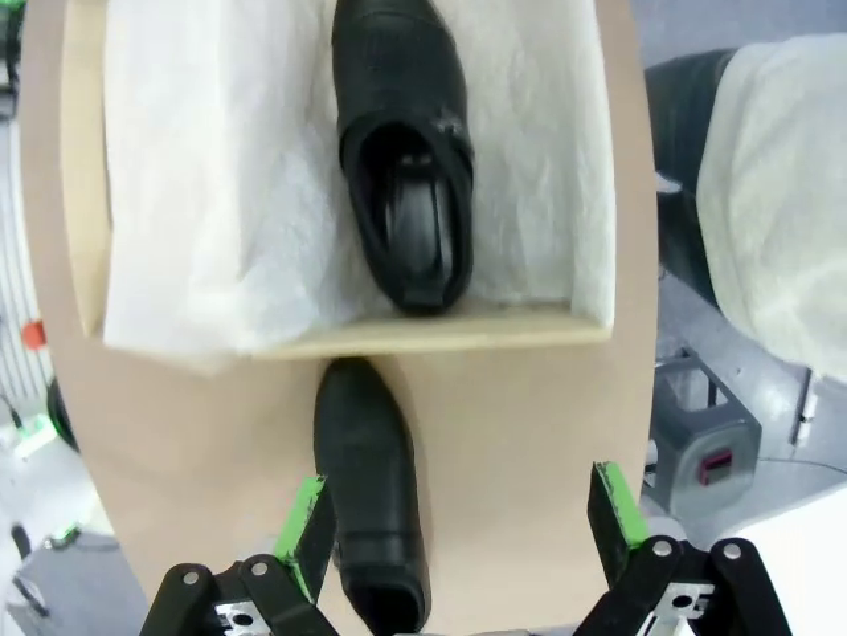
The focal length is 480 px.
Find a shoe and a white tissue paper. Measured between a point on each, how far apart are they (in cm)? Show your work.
Shoe: at (406, 151), depth ≈ 23.6 cm
White tissue paper: at (236, 252), depth ≈ 22.6 cm
Difference across the image ≈ 9.9 cm
Depth difference = 23.6 − 22.6 = 1.0 cm
Straight-line distance = √(difference across the image² + depth difference²) = √(9.9² + 1.0²) = 10.0 cm
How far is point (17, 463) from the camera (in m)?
0.446
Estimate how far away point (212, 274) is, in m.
0.229
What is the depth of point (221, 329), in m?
0.237
